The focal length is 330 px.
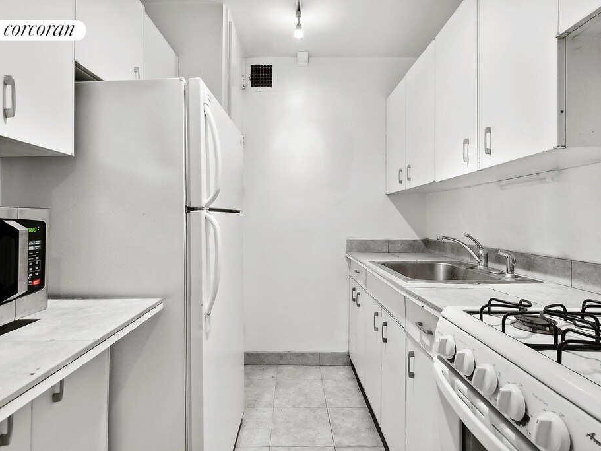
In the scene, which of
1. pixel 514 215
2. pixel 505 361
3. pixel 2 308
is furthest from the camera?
pixel 514 215

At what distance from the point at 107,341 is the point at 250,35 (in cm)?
235

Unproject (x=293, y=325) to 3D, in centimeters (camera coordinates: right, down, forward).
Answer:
(-6, 86, 284)

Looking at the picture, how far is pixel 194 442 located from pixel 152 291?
1.93ft

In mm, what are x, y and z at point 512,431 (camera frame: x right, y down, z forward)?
(398, 387, 604)

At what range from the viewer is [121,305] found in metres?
1.17

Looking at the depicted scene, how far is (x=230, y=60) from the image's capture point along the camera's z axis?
216 centimetres

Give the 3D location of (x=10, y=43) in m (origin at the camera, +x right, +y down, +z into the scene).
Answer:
(-0.80, -0.50, 0.93)

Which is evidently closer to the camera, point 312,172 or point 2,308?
point 2,308

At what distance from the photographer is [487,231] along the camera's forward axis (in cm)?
193

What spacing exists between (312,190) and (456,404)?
219 centimetres

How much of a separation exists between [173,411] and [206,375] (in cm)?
17

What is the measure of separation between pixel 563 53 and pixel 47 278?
1.68 meters

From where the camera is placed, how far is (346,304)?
2.85m

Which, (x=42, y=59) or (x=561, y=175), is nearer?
(x=42, y=59)

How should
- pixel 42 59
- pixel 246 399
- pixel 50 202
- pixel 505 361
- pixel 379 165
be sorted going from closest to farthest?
pixel 505 361, pixel 42 59, pixel 50 202, pixel 246 399, pixel 379 165

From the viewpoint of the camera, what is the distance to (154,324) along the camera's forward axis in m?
1.25

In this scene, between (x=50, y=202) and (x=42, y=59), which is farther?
(x=50, y=202)

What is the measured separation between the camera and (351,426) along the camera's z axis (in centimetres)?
197

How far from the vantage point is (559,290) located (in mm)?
1241

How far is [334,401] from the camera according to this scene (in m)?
2.24

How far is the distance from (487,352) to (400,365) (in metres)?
0.83

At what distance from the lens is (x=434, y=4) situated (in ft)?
6.86
